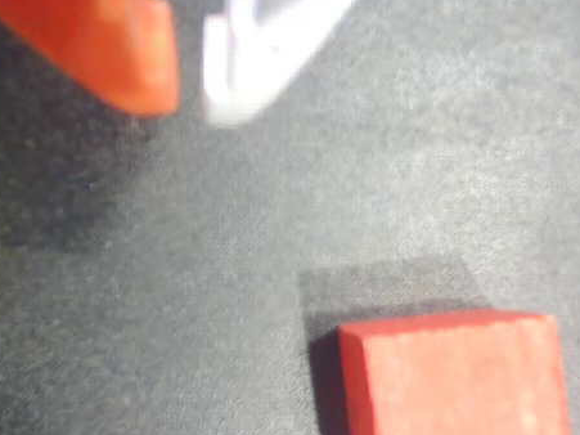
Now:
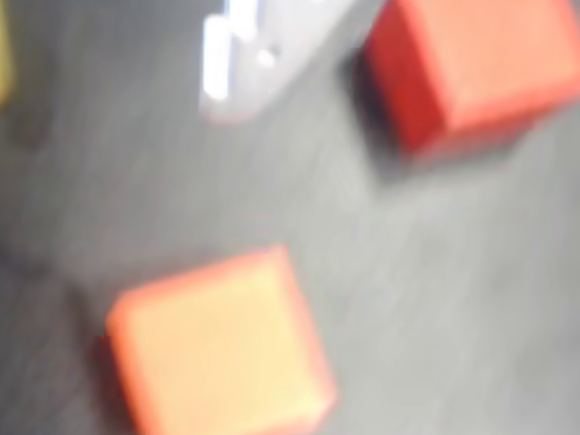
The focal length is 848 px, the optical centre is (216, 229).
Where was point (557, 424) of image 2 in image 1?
out of view
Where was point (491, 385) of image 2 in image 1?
out of view
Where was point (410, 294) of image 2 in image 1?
out of view
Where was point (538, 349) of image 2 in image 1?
out of view
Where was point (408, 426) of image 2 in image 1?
out of view
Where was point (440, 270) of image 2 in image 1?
out of view
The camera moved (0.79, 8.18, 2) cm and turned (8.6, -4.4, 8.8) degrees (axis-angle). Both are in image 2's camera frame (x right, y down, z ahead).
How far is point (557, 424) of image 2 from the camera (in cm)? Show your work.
In image 1: out of view, so can't triangulate
Estimated depth: about 14.0 cm
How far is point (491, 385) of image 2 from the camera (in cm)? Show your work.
In image 1: out of view, so can't triangulate
Estimated depth: about 14.0 cm
